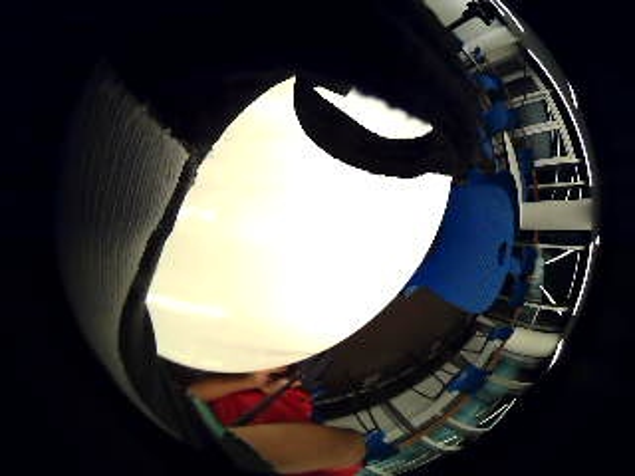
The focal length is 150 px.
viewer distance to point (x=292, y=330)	15.5 centimetres
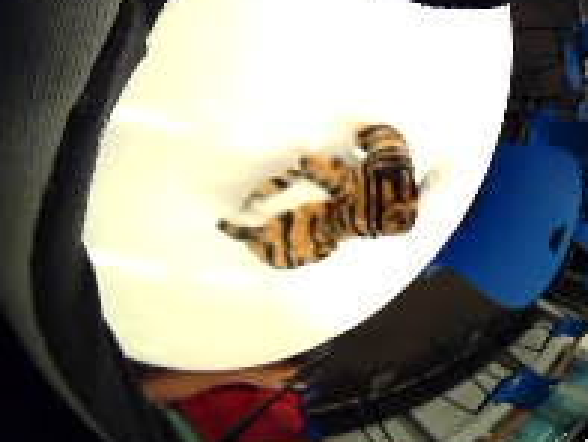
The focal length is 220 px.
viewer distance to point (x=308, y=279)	25.9 centimetres
